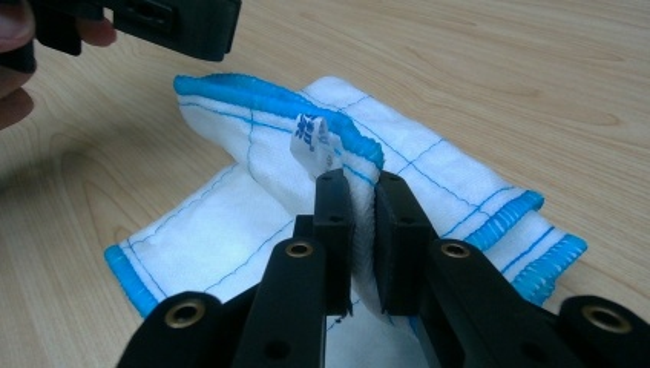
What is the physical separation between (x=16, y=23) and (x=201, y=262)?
0.348 feet

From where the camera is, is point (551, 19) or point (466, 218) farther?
point (551, 19)

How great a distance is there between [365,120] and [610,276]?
0.115 meters

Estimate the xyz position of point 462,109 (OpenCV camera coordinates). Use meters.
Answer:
(0.083, -0.044, 0.199)

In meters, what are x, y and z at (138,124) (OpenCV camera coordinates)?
(-0.128, -0.040, 0.228)

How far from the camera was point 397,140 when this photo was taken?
13.7 cm

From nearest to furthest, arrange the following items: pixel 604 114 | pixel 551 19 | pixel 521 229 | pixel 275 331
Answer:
pixel 275 331 → pixel 521 229 → pixel 604 114 → pixel 551 19

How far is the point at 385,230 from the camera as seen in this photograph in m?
0.079

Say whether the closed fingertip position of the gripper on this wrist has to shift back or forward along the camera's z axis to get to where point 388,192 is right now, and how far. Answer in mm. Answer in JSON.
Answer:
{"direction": "back", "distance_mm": 26}

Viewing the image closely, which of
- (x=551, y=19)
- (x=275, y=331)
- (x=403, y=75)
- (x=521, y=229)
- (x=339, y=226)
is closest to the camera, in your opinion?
(x=275, y=331)

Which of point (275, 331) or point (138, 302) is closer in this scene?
point (275, 331)

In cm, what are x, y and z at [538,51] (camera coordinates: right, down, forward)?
(14.8, -9.2, 22.9)

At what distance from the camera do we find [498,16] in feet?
0.873

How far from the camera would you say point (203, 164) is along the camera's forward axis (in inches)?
7.69

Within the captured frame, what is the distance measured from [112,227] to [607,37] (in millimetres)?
336

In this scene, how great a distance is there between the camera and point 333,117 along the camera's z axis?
0.318 feet

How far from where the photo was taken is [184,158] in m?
0.200

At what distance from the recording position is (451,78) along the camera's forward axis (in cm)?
22.0

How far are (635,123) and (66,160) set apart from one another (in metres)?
0.333

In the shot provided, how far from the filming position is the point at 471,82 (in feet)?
0.706

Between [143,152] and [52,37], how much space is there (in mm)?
78

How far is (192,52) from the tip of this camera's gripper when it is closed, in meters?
0.084

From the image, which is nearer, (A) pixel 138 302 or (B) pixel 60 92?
(A) pixel 138 302

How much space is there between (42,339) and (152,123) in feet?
0.454

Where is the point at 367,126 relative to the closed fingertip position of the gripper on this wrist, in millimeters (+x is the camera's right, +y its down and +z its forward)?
(10, -32, 34)

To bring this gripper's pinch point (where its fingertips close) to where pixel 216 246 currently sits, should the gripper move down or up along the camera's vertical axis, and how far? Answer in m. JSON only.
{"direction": "down", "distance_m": 0.021}

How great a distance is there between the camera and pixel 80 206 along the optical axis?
7.26 inches
